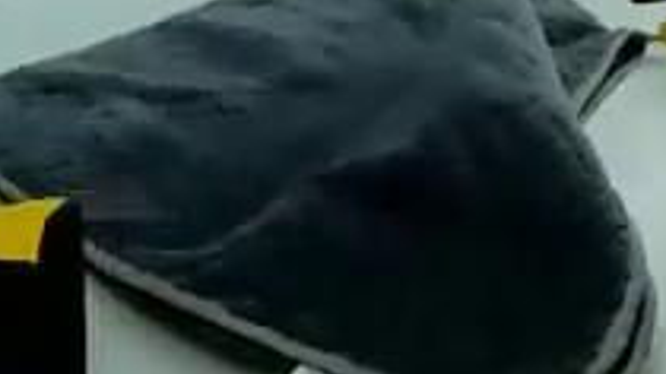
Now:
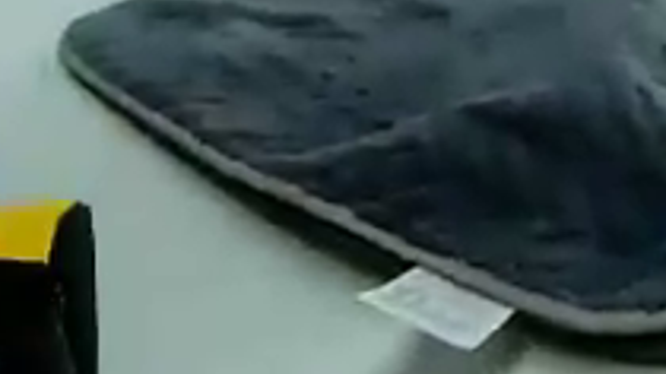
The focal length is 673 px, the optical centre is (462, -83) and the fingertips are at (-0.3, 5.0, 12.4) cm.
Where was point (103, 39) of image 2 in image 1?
out of view
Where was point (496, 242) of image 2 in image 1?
[378, 331]
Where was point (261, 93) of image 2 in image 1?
[138, 177]
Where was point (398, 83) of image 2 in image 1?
[278, 162]
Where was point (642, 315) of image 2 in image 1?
out of view
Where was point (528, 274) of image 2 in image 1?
[413, 364]
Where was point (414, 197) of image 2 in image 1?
[291, 286]
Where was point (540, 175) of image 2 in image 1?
[422, 258]
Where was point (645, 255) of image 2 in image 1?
[527, 332]
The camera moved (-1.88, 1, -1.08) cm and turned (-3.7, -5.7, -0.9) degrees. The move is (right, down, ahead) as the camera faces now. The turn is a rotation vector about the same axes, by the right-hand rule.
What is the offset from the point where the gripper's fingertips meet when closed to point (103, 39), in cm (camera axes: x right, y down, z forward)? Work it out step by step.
Match in image 1: out of view, so can't triangulate
Depth ≈ 29.2 cm
Right of the camera ≈ -17.6 cm
Down from the camera ≈ 6.0 cm
From the fingertips = (right, down, depth) − fingertips = (-17.6, 6.0, 29.2) − (-0.3, 5.0, 12.4) = (-17.3, 1.0, 16.8) cm
Between the fingers? no
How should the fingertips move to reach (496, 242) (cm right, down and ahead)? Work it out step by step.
Match in image 1: (378, 331)
Lens distortion: too large to triangulate
Depth ≈ 18.3 cm
Right of the camera ≈ 1.0 cm
Down from the camera ≈ 9.6 cm
From the fingertips = (right, down, depth) − fingertips = (1.0, 9.6, 18.3) − (-0.3, 5.0, 12.4) = (1.3, 4.6, 5.9) cm
Between the fingers? no
